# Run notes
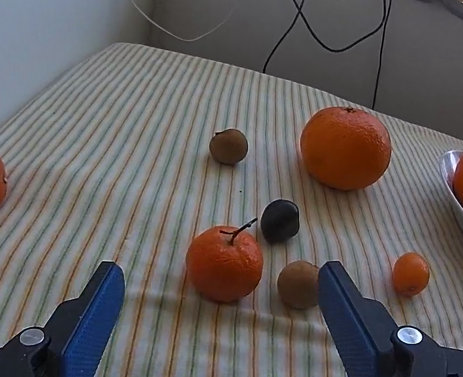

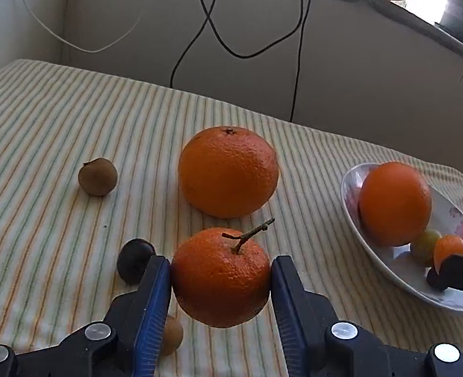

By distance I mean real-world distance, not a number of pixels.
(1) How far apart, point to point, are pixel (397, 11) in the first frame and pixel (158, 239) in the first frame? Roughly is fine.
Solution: about 54 cm
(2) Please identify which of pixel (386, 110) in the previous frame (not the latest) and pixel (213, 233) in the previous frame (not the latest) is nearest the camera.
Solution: pixel (213, 233) in the previous frame (not the latest)
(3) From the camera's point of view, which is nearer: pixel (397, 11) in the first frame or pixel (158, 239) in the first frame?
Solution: pixel (158, 239) in the first frame
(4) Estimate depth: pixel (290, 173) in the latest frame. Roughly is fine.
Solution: about 32 cm
